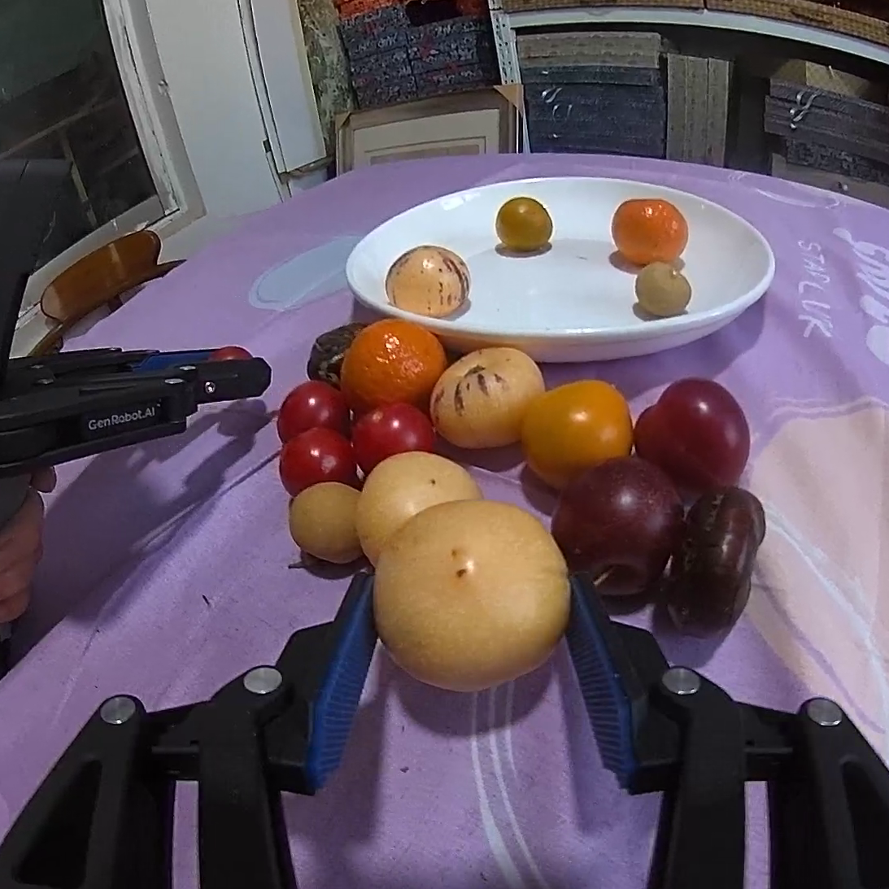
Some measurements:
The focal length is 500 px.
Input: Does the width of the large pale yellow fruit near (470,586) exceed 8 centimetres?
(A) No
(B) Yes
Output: (A) No
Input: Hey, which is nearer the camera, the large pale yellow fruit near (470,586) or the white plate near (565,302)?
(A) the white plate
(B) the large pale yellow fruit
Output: (B) the large pale yellow fruit
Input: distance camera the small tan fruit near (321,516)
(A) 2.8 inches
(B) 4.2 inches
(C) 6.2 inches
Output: (C) 6.2 inches
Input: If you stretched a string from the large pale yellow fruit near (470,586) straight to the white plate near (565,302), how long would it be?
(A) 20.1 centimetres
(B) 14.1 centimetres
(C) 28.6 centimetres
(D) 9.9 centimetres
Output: (A) 20.1 centimetres
